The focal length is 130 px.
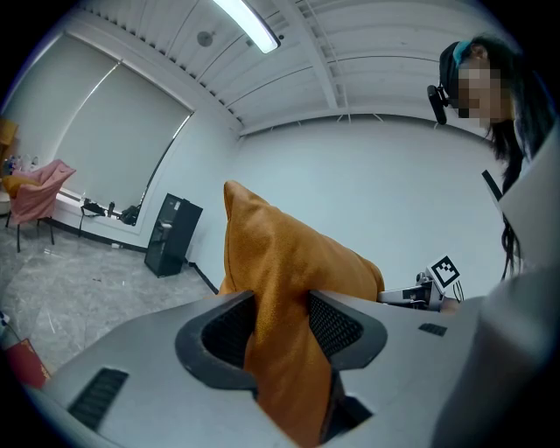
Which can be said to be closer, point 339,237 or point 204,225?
point 339,237

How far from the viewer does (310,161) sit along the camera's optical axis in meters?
1.434

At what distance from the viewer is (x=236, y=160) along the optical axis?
2231 mm

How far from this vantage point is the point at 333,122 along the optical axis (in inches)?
55.58

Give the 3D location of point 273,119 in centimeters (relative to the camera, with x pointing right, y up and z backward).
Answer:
(-11.5, 178.7, -188.5)

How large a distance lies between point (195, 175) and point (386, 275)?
2769mm

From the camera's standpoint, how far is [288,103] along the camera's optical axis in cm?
150.4

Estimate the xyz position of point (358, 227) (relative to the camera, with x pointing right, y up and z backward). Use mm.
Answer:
(652, -15, -1015)

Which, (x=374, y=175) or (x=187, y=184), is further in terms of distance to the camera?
(x=187, y=184)

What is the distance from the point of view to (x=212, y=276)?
1725mm

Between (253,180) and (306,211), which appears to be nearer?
(306,211)

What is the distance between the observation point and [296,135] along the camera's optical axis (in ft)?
5.499

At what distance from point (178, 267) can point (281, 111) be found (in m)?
2.777

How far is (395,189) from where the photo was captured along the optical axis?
916 millimetres

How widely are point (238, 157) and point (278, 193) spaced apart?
4.499 ft

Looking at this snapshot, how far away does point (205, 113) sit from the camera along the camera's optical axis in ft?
5.572

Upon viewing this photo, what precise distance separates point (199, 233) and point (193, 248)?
0.275 meters

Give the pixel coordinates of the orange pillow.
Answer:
[284,288]
